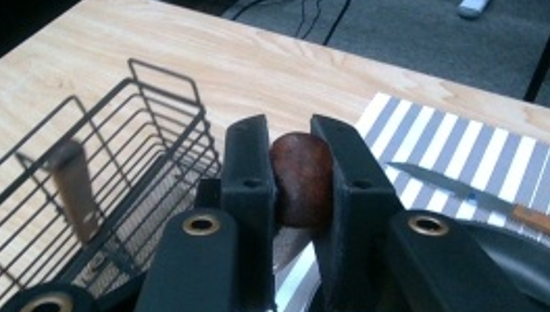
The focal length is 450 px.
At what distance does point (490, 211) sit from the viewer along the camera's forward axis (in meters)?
0.38

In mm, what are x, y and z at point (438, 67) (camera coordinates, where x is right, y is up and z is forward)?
(477, 262, 1353)

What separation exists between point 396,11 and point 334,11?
210 millimetres

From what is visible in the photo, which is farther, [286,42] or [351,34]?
[351,34]

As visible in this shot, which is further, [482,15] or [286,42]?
[482,15]

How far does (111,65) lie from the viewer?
0.57 metres

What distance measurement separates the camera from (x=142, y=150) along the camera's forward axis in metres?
0.47

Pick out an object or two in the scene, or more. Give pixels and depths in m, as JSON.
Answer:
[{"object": "wooden-handled knife", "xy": [534, 221], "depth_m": 0.359}]

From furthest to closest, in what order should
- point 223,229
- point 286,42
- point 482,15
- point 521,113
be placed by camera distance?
point 482,15
point 286,42
point 521,113
point 223,229

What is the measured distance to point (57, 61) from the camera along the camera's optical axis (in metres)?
0.59

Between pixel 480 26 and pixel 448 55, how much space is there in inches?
6.96

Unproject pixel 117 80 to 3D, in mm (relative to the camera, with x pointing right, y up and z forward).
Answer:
(-196, 95, 548)

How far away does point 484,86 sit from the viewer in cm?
128.6

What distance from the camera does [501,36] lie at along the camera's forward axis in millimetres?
1404

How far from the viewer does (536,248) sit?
33.0 cm

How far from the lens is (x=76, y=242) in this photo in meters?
0.40

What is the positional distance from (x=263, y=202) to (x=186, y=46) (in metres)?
0.53

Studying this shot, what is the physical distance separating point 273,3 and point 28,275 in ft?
4.84
